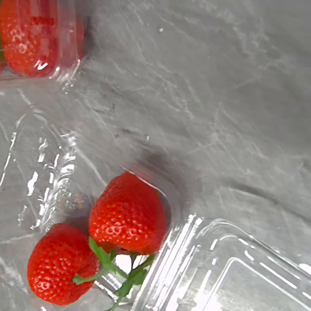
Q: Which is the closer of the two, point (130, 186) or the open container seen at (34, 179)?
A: point (130, 186)
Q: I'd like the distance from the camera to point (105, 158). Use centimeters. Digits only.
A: 21.1
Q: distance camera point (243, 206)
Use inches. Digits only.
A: 7.0
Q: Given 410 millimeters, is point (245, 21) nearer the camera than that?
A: yes
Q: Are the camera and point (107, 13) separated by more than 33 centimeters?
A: no
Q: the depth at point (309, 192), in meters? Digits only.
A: 0.163
